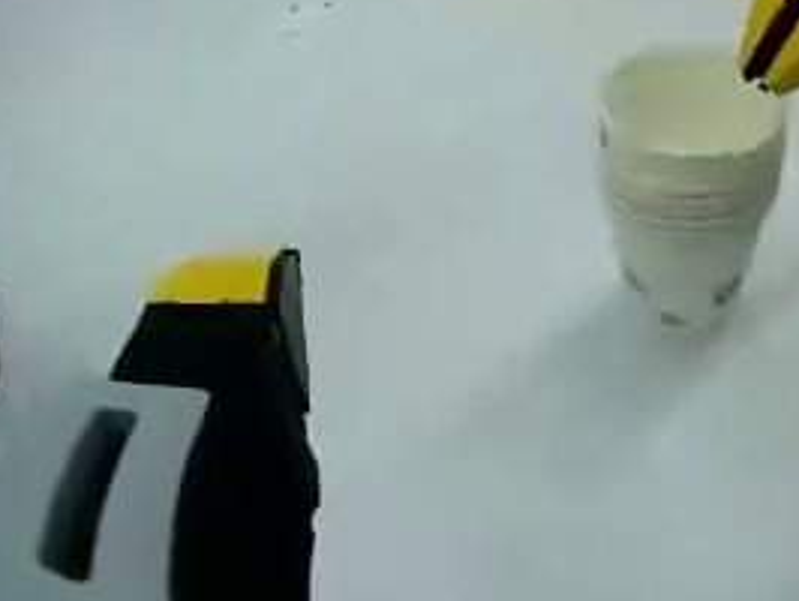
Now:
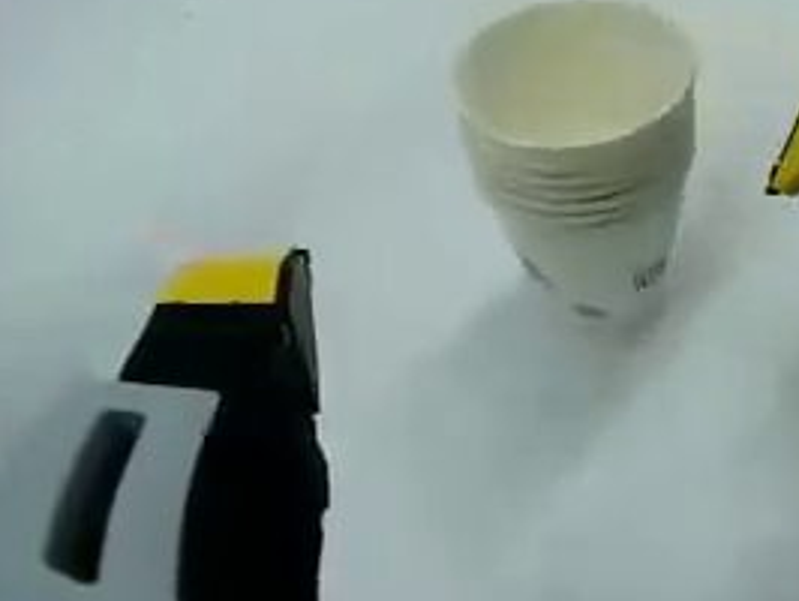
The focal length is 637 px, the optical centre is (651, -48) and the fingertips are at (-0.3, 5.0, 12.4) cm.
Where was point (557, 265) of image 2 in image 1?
[653, 274]
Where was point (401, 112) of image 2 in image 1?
[486, 149]
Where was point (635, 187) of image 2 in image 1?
[724, 214]
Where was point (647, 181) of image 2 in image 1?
[734, 211]
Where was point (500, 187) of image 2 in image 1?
[616, 196]
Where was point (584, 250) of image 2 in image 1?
[676, 262]
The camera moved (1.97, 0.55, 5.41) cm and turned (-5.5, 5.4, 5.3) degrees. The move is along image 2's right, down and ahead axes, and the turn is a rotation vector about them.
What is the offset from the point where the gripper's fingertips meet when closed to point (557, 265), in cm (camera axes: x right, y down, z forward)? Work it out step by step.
Same point in image 1: (653, 274)
Lens distortion: too large to triangulate
Estimated depth ≈ 19.1 cm
Right of the camera ≈ -3.1 cm
Down from the camera ≈ 10.4 cm
Offset = (right, down, depth) − fingertips = (-3.1, 10.4, 19.1) − (-0.3, 5.0, 12.4) = (-2.8, 5.4, 6.7) cm
Between the fingers? no
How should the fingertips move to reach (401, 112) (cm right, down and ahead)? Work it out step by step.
Same point in image 1: (486, 149)
Lens distortion: too large to triangulate
Estimated depth ≈ 33.9 cm
Right of the camera ≈ -14.4 cm
Down from the camera ≈ 9.2 cm
Offset = (right, down, depth) − fingertips = (-14.4, 9.2, 33.9) − (-0.3, 5.0, 12.4) = (-14.1, 4.2, 21.5) cm
Between the fingers? no
